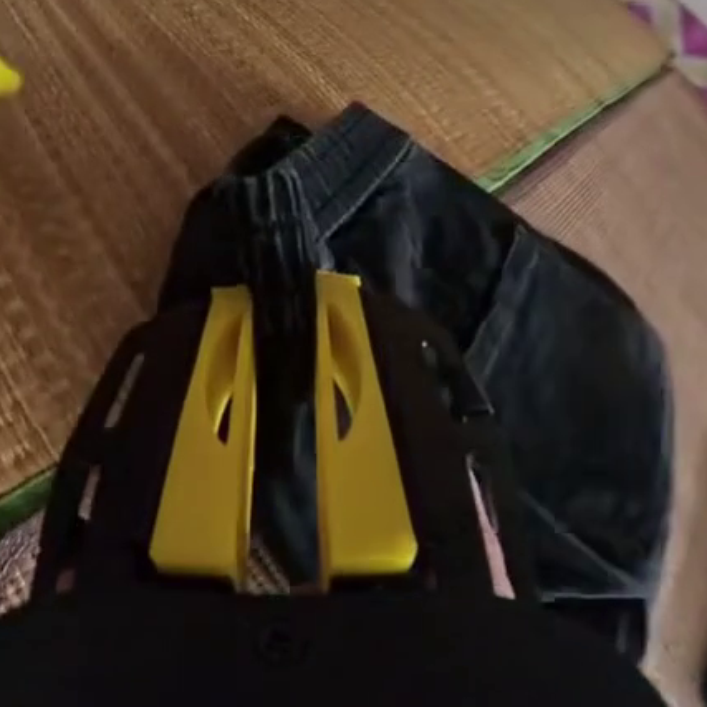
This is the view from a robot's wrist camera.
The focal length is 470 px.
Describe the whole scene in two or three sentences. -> A black gripper with two yellow fingers is positioned at the gathered waistband of a dark denim-like garment. The garment lies on a brown woven surface, part of which has a green edge. A bit of something yellow shows at the left edge, and a purple and white pattern is visible in the top right corner.
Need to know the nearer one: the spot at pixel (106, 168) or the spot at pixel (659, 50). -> the spot at pixel (106, 168)
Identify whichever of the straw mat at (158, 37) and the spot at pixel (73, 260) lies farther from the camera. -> the straw mat at (158, 37)
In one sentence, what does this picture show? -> A gripper with yellow fingers is at the waistband of a dark garment lying on brown woven matting.
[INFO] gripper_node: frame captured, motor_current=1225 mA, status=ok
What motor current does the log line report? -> 1225 mA
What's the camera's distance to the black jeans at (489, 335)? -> 15.8 in
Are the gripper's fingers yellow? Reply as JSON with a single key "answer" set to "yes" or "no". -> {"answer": "yes"}
